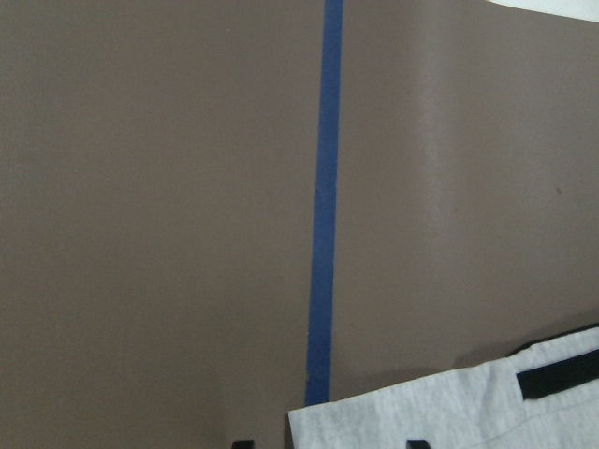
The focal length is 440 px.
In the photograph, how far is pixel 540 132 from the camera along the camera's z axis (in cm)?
23.5

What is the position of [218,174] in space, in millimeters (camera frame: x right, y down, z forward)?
(-38, -25, 203)

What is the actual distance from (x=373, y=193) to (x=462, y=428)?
109 mm

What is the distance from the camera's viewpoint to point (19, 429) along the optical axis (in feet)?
0.532

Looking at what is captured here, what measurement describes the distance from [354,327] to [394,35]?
16.1 centimetres

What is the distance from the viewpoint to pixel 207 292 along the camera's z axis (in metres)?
0.186

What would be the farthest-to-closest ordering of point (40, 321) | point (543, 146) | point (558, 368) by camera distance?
point (543, 146), point (558, 368), point (40, 321)

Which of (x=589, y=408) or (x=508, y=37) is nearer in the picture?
(x=589, y=408)

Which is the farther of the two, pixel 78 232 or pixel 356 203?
pixel 356 203

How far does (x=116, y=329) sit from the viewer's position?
0.177 meters

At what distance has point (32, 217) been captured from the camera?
18.6 cm

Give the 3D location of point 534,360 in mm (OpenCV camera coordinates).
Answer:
(105, 60, 194)

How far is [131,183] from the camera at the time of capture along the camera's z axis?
19.6 cm

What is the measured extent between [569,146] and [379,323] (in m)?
0.146

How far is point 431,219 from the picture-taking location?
0.210 m

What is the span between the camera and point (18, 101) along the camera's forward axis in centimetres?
20.0

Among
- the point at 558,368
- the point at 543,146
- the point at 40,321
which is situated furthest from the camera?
the point at 543,146

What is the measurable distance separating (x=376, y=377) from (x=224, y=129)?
0.437 feet

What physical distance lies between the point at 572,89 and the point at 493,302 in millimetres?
138

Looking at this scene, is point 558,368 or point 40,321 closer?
point 40,321

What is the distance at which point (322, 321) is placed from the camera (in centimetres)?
18.9

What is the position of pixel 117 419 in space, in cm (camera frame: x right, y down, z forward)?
(-7.0, 7.4, 16.8)

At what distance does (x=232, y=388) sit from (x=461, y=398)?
0.096 m
